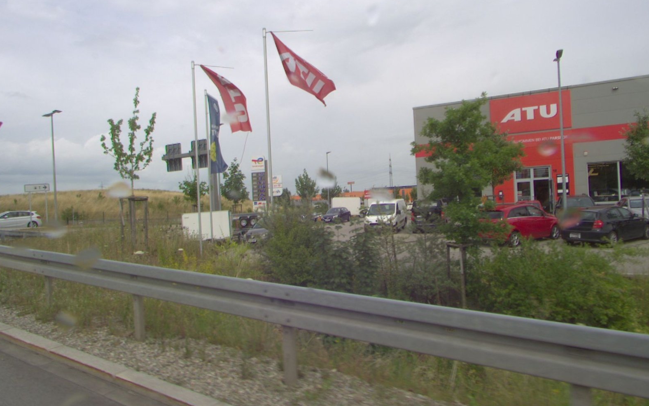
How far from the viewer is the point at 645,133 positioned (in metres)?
17.8

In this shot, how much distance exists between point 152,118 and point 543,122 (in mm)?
28139

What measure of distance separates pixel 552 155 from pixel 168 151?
3913 cm

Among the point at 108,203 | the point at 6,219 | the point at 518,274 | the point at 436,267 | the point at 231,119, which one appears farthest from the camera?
the point at 108,203

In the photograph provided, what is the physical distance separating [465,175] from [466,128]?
1.33 m

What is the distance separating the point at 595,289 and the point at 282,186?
31787 mm

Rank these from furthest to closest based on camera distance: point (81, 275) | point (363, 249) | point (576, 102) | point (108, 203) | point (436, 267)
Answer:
point (108, 203), point (576, 102), point (436, 267), point (363, 249), point (81, 275)

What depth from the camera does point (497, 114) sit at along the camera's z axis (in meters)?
31.4

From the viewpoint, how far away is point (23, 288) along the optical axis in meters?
6.62

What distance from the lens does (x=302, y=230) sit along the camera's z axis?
10979mm

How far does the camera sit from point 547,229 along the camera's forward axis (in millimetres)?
16860

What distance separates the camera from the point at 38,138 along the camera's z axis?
10.2 meters

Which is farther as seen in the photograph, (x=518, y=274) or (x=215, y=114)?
(x=215, y=114)

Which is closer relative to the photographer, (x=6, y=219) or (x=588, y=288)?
(x=588, y=288)

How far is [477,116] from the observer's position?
943 centimetres

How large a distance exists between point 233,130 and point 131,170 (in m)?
5.25

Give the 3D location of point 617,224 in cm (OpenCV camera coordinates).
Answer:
(1053, 75, 1447)

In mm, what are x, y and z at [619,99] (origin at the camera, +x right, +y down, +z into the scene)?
(20765, -7009, 28242)

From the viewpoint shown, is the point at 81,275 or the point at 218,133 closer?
the point at 81,275

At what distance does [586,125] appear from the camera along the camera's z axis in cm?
2910

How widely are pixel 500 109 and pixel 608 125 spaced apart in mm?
7255

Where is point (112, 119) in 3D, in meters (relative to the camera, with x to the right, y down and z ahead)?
(-6.24, -2.36, 11.92)

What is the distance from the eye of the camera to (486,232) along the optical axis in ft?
31.9
